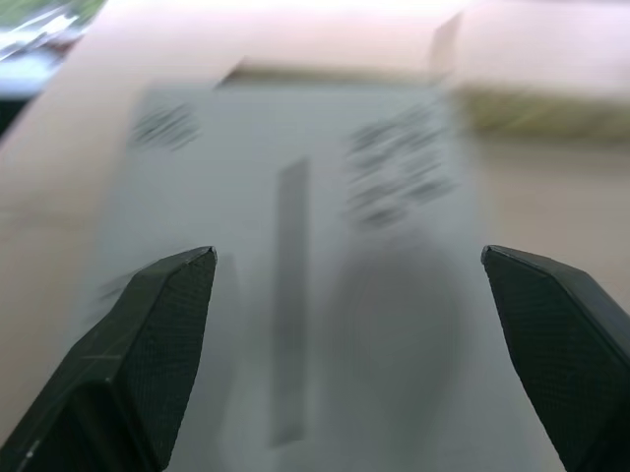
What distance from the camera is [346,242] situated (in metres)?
0.116

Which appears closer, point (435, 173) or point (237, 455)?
point (237, 455)

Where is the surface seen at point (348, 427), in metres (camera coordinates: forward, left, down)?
(0.093, -0.007, 0.046)

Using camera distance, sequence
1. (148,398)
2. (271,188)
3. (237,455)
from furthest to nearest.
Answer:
(271,188)
(237,455)
(148,398)

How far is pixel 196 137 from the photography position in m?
0.133

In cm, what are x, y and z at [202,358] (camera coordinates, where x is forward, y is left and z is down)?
(10.5, 3.1, 3.4)

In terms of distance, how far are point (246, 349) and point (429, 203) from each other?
0.070m

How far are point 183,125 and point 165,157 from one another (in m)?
0.014

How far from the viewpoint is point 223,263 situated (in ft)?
0.365

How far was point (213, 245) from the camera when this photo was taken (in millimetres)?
113

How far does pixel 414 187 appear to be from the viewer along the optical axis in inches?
4.94

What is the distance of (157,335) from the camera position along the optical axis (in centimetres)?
6.8

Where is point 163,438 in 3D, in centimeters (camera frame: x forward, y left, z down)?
(6.7, 2.7, 3.6)

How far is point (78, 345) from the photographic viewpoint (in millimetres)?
60

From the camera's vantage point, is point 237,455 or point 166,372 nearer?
point 166,372

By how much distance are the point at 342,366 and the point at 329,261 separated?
30 mm

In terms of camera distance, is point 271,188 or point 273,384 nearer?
point 273,384

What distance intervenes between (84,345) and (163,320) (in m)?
0.014

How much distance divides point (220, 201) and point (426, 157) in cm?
6.9

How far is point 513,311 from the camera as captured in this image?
0.285 ft

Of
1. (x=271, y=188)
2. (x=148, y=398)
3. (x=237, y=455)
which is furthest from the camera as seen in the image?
(x=271, y=188)

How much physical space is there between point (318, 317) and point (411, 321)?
0.025m

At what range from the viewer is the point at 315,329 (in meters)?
0.104
